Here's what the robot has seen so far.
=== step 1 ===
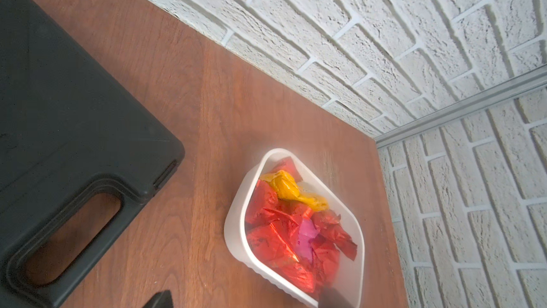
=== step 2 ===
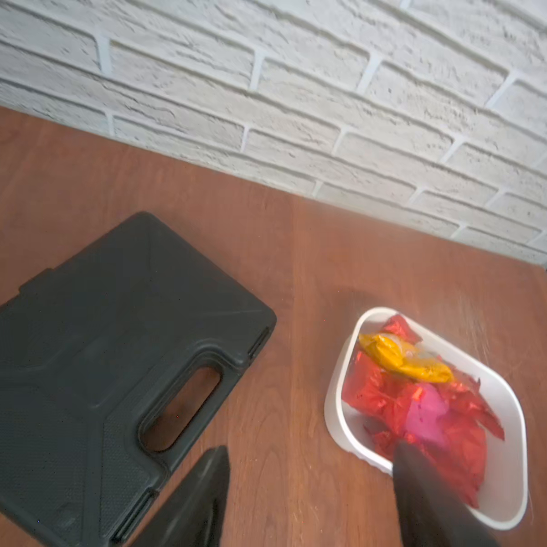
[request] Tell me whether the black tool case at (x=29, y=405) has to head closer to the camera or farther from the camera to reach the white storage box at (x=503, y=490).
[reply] farther
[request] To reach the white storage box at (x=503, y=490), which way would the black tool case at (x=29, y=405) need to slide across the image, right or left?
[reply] right
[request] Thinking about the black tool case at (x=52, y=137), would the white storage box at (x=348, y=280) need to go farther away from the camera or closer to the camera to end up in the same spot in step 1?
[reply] closer
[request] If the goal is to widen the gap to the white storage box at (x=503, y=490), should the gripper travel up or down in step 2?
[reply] up
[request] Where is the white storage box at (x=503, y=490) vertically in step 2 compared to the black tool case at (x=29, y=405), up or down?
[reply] down
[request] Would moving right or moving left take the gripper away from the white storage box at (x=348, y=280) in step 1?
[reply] left
